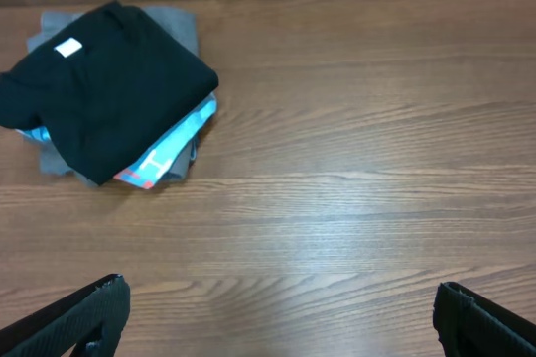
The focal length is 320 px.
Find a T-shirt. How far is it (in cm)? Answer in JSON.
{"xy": [104, 84], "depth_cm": 41.9}
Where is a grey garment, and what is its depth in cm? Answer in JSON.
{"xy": [169, 20], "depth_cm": 50.3}
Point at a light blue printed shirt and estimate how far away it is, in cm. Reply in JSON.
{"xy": [169, 149], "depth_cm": 45.7}
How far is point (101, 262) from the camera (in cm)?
49.7
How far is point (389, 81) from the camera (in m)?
0.59
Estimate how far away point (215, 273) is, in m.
0.49
